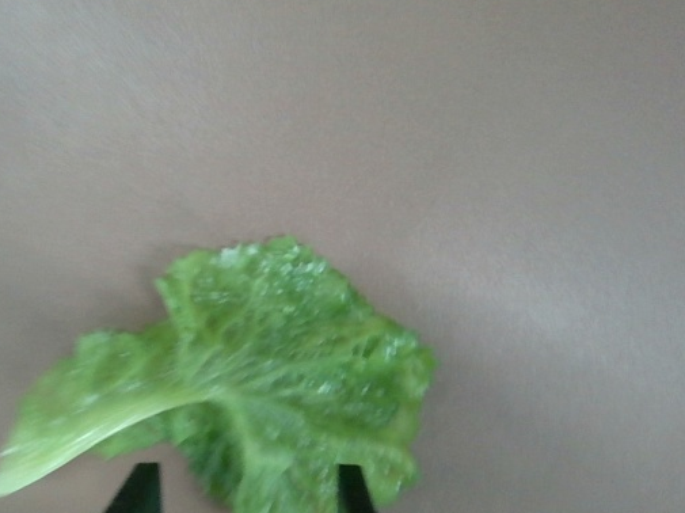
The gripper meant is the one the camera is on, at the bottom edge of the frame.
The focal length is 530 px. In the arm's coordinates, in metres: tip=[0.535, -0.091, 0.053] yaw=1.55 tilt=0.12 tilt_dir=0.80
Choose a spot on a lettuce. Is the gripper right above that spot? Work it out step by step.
Lettuce: at (273, 376)
Where the gripper would land: (244, 461)
Gap right in the picture ≈ 0.012 m
Gap up in the picture ≈ 0.031 m
Picture right, in the arm's axes = (cos(yaw), sin(yaw)) = (cos(1.55), sin(1.55)) = (0.021, 1.000)
Picture up, in the arm's axes = (-sin(yaw), cos(yaw)) = (-1.000, 0.021)
Move = gap right × picture right + gap up × picture up = 0.012 × (0.021, 1.000) + 0.031 × (-1.000, 0.021) = (-0.031, 0.013) m
Target = tip + move = (0.535, -0.091) + (-0.031, 0.013) = (0.504, -0.078) m
Length of the move = √((-0.031)² + 0.013²) = 0.034 m
Lined up (within 0.02 m)? 0.034 ≥ 0.02, so no
